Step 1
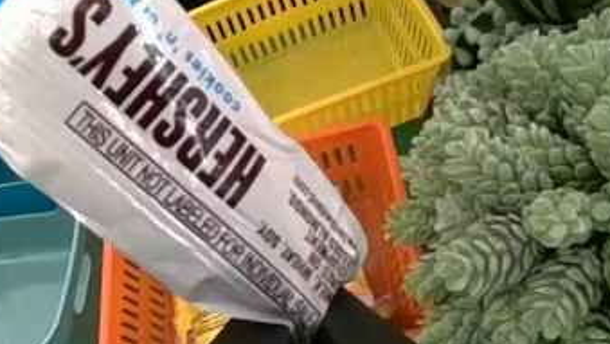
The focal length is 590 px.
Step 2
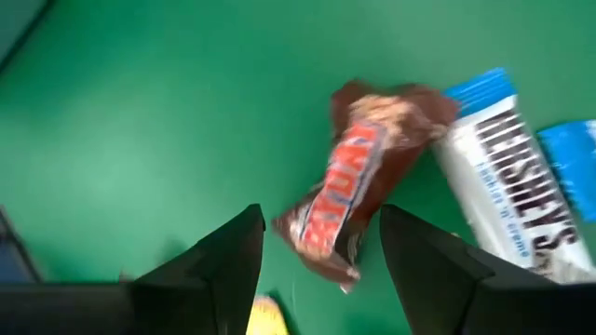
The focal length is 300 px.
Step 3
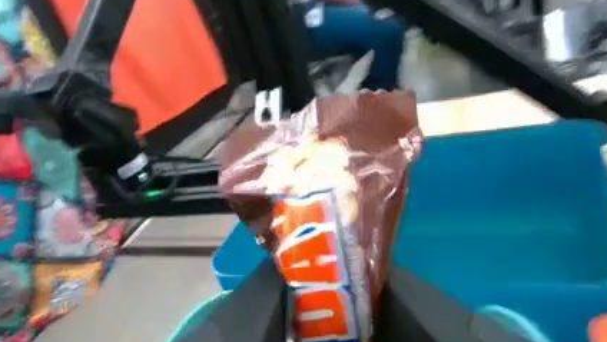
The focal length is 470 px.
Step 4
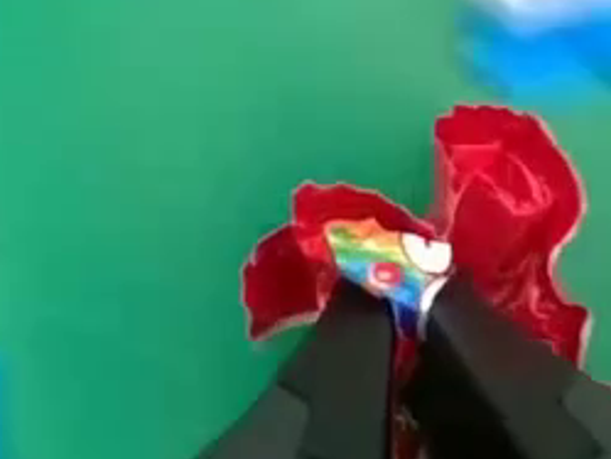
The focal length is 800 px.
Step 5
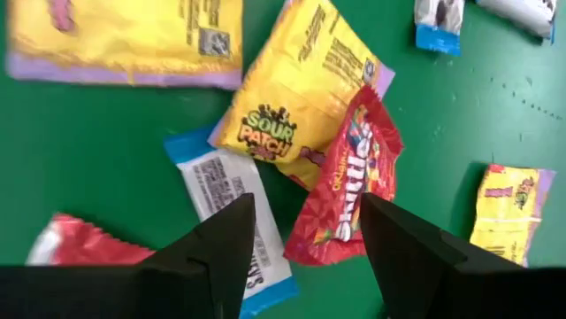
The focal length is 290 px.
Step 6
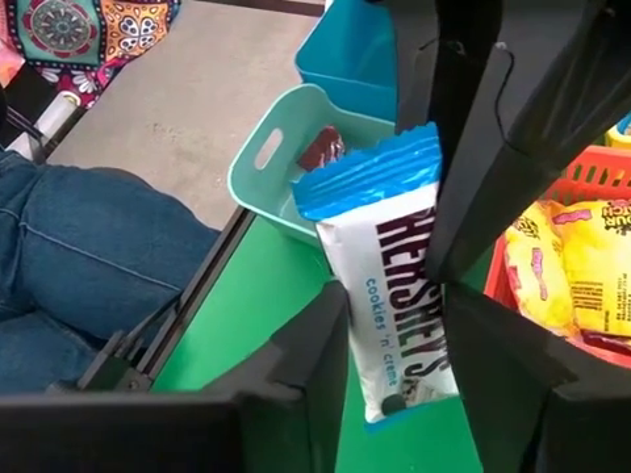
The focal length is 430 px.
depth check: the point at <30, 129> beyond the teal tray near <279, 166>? yes
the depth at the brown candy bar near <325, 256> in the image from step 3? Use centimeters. approximately 8.3 cm
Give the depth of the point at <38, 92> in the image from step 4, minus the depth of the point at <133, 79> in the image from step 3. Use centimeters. -245.4 cm
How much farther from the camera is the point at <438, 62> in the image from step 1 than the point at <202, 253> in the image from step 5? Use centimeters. 24.8 cm
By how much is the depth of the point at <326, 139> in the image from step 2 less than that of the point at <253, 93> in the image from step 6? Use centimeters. 145.1 cm
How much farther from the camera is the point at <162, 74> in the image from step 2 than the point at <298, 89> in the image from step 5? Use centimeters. 3.3 cm
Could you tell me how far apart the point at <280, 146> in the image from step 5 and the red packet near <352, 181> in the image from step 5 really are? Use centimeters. approximately 3.5 cm
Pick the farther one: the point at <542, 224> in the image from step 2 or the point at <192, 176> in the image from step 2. the point at <192, 176> in the image from step 2
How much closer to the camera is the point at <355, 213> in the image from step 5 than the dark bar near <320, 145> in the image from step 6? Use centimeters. 18.5 cm
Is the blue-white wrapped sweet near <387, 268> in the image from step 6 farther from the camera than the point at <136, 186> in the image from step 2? no
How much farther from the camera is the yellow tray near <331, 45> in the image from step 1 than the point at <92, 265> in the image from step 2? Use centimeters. 20.5 cm
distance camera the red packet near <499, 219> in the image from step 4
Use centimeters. approximately 10.7 cm
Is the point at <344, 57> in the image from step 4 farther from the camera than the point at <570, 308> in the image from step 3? no
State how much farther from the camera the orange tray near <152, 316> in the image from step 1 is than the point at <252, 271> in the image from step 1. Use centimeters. approximately 22.0 cm
